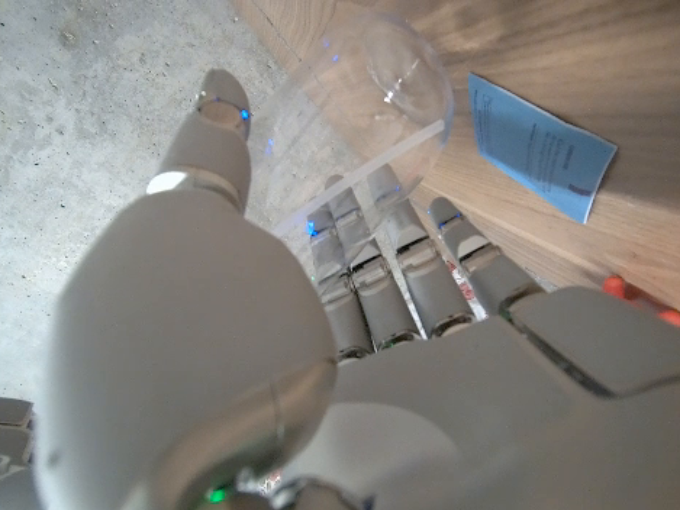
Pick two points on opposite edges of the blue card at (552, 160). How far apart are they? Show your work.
True size ~ 7.4 cm
Opposite edges: (473, 120), (598, 184)
Apparent size = sqrt((598 - 473)**2 + (184 - 120)**2) = 140 px
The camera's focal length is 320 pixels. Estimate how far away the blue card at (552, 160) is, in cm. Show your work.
Depth = focal length * true size / apparent size = 320 * 7.4 / 140 = 16.9 cm
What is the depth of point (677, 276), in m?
0.154
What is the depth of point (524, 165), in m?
0.182
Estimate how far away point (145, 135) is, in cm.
67.0
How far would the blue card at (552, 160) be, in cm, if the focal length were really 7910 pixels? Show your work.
Depth = focal length * true size / apparent size = 7910 * 7.4 / 140 = 418.1 cm
